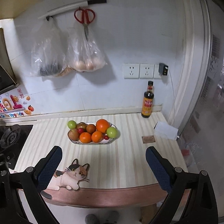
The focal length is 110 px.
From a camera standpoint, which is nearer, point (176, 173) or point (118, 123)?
point (176, 173)

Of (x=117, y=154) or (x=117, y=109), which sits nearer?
(x=117, y=154)

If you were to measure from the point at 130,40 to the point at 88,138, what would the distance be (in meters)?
0.538

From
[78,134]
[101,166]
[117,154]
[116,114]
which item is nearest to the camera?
[101,166]

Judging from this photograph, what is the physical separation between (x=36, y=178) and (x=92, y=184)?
41.3 centimetres

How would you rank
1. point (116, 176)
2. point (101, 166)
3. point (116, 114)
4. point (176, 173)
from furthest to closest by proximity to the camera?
point (116, 114) > point (101, 166) > point (116, 176) > point (176, 173)

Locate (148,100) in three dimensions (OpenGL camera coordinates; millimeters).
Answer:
(211, 67, -599)

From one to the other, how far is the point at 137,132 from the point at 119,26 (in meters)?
0.571

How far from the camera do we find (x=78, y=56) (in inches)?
15.19

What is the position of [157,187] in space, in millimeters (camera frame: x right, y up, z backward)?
(207, -322, -345)

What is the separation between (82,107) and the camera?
0.689 metres

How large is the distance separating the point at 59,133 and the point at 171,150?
0.666 meters

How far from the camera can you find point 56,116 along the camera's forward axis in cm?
70.9

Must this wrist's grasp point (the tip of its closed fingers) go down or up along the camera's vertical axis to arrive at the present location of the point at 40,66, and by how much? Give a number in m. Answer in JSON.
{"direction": "up", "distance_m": 0.253}

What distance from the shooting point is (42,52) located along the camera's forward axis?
1.104 feet

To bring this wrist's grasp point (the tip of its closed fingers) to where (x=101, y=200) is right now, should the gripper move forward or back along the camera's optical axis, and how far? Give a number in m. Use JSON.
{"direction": "forward", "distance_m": 0.191}

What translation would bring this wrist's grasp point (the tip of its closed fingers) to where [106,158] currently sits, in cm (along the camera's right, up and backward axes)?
(-1.9, -18.1, -34.9)

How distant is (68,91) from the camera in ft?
1.983

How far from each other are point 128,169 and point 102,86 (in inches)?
18.09

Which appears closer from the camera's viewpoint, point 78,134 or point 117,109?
point 78,134

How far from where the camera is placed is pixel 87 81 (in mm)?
574

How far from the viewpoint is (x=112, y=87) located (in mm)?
612

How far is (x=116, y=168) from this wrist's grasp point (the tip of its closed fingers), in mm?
377

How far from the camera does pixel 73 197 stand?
322mm

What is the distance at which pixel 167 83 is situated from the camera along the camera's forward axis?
60.1 centimetres

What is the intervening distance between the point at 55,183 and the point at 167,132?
0.653m

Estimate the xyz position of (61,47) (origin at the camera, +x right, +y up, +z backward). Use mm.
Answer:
(-227, 309, -394)
